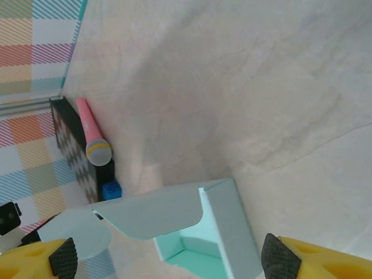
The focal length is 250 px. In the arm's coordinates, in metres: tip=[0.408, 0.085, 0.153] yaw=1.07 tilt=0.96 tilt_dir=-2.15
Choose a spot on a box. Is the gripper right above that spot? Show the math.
Box: pixel (230, 222)
Where the gripper would land: (342, 158)
Error right in the picture: about -0.072 m
Error up in the picture: about -0.087 m
Picture right, in the arm's axes = (cos(yaw), sin(yaw)) = (cos(1.07), sin(1.07)) = (0.480, 0.877)
Picture up, in the arm's axes = (-sin(yaw), cos(yaw)) = (-0.877, 0.480)
Move = error right * picture right + error up * picture up = -0.072 * (0.480, 0.877) + (-0.087) * (-0.877, 0.480) = (0.042, -0.105) m
Target = tip + move = (0.408, 0.085) + (0.042, -0.105) = (0.450, -0.020) m
Length of the move = sqrt(0.042^2 + (-0.105)^2) = 0.113 m
Lined up (within 0.02 m)? 0.113 >= 0.02, so no
